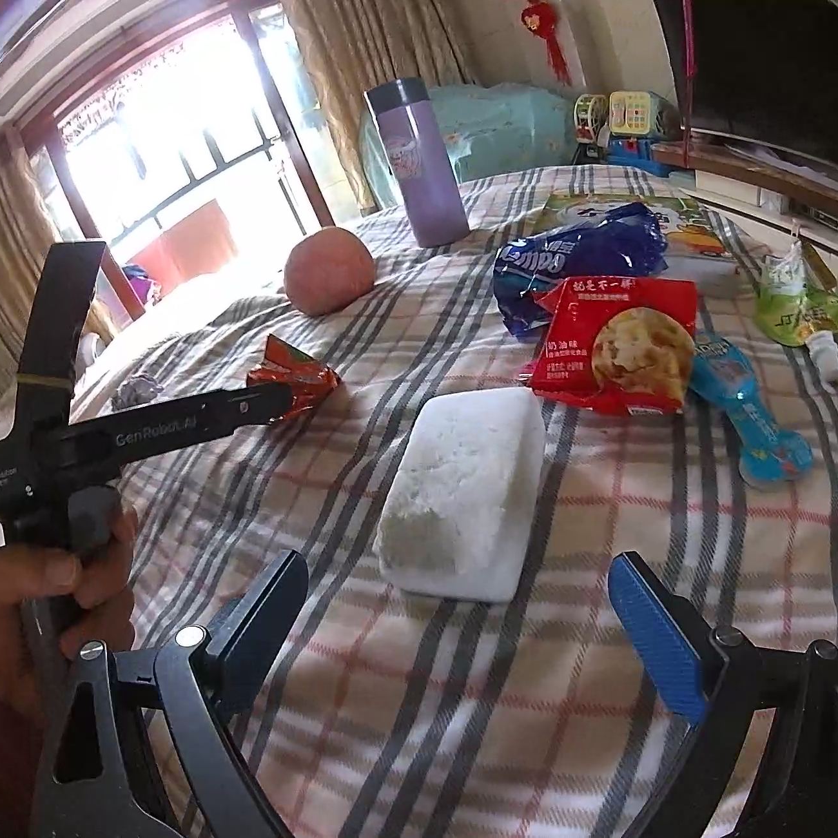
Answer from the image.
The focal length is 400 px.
- If you average the pixel positions of the blue tube-shaped wrapper and the white foam block seen at <465, 497>, is the result to the right or left of the blue tube-shaped wrapper?
Options: left | right
- left
- After rotating the image a quarter turn to the left, would the white foam block seen at <465, 497> sit above or below the blue tube-shaped wrapper?
Options: above | below
- below
- Bucketing x into two bins where bin 0 is the left half, which does the blue bag seen at <576, 264> fall in, column 1 or column 0?
Options: column 0 | column 1
- column 1
- Tapping the blue bag seen at <576, 264> on its left edge sends it which way, toward the centre or away from the centre of the image?
Options: away from the centre | toward the centre
- away from the centre
